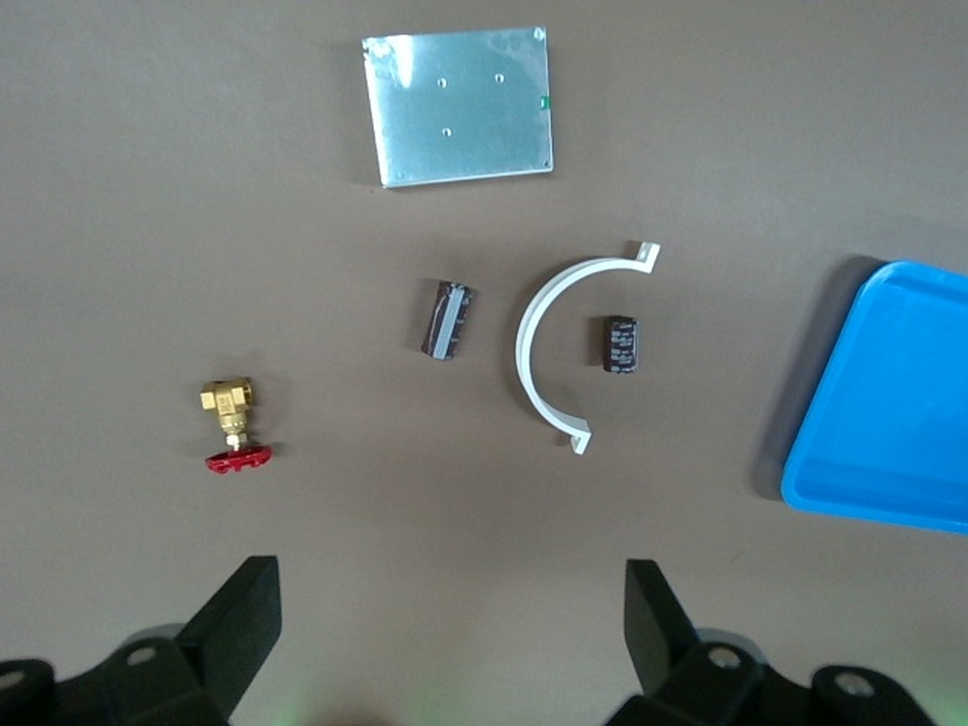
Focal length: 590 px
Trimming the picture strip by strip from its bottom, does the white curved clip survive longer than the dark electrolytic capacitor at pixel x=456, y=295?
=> No
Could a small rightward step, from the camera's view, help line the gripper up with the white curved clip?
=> Yes
